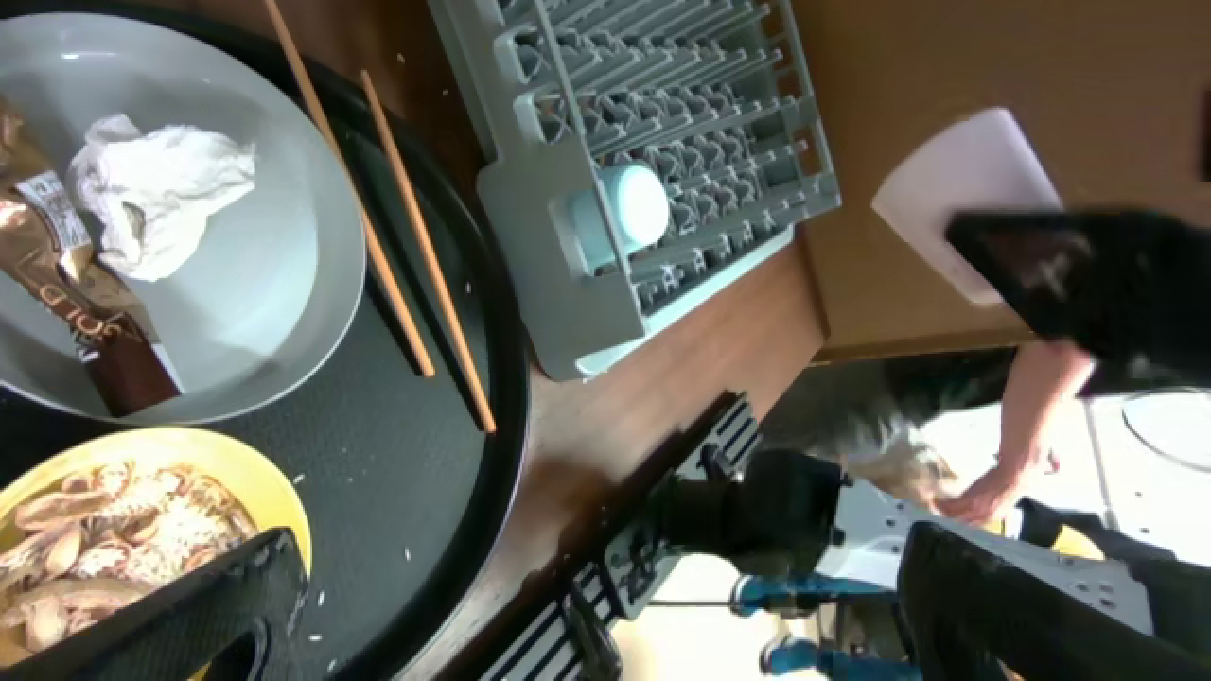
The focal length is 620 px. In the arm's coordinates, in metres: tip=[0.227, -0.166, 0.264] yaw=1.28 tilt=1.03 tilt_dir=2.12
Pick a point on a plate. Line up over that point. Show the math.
Plate: pixel (254, 309)
Where the gripper would land: (154, 509)
Gap right in the picture ≈ 0.032 m
Gap up in the picture ≈ 0.102 m
Picture right, in the arm's axes = (cos(yaw), sin(yaw)) = (cos(1.28), sin(1.28)) = (0.287, 0.958)
Picture up, in the arm's axes = (-sin(yaw), cos(yaw)) = (-0.958, 0.287)
Move = gap right * picture right + gap up * picture up = 0.032 * (0.287, 0.958) + 0.102 * (-0.958, 0.287) = (-0.089, 0.060) m
Target = tip + move = (0.227, -0.166) + (-0.089, 0.060) = (0.138, -0.106) m
Length of the move = sqrt((-0.089)^2 + 0.060^2) = 0.107 m
Lined up before moving (within 0.02 m)? 0.107 >= 0.02, so no
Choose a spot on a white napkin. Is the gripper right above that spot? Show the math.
White napkin: pixel (154, 180)
Where the gripper would land: (154, 509)
Gap right in the picture ≈ -0.027 m
Gap up in the picture ≈ 0.138 m
Picture right, in the arm's axes = (cos(yaw), sin(yaw)) = (cos(1.28), sin(1.28)) = (0.287, 0.958)
Picture up, in the arm's axes = (-sin(yaw), cos(yaw)) = (-0.958, 0.287)
Move = gap right * picture right + gap up * picture up = -0.027 * (0.287, 0.958) + 0.138 * (-0.958, 0.287) = (-0.140, 0.014) m
Target = tip + move = (0.227, -0.166) + (-0.140, 0.014) = (0.087, -0.152) m
Length of the move = sqrt((-0.140)^2 + 0.014^2) = 0.141 m
Lined up (within 0.02 m)? 0.141 >= 0.02, so no
